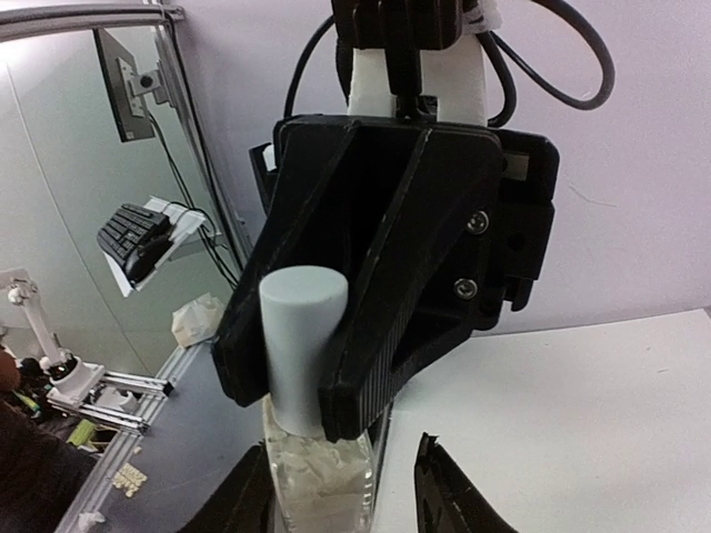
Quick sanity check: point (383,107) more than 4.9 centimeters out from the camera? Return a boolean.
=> True
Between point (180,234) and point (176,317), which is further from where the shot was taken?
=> Point (176,317)
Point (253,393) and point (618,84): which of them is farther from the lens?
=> Point (618,84)
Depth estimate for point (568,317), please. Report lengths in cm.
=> 70.3 centimeters
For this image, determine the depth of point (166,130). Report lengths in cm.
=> 74.1 centimeters
